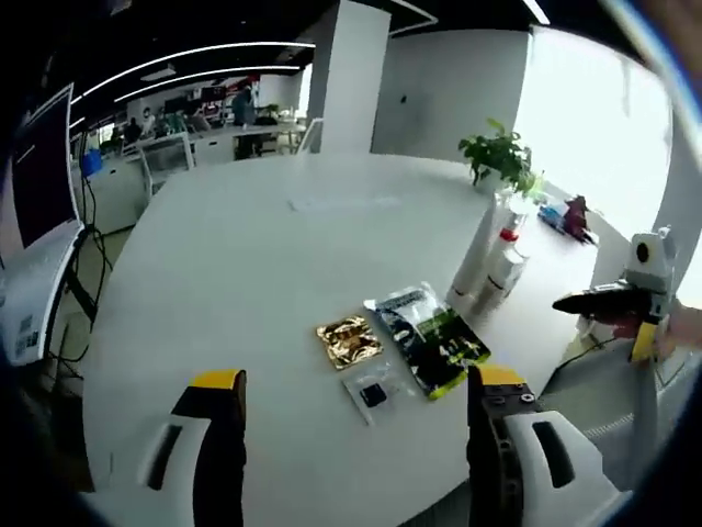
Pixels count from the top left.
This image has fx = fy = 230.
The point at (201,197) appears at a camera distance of 55 cm.
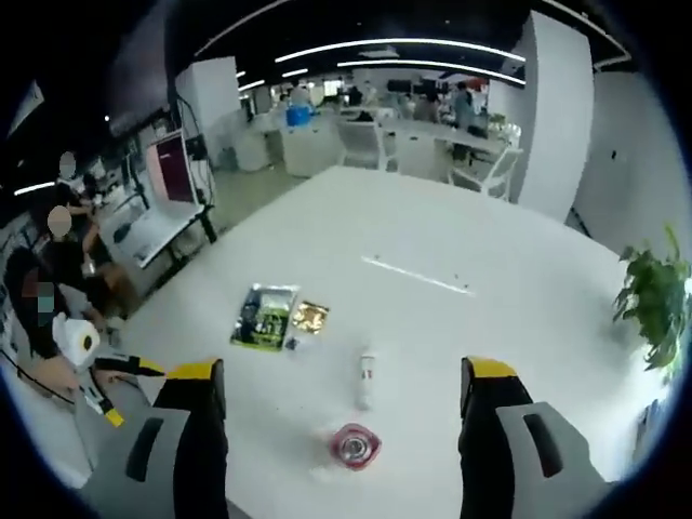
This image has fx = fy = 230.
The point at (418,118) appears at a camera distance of 340 cm.
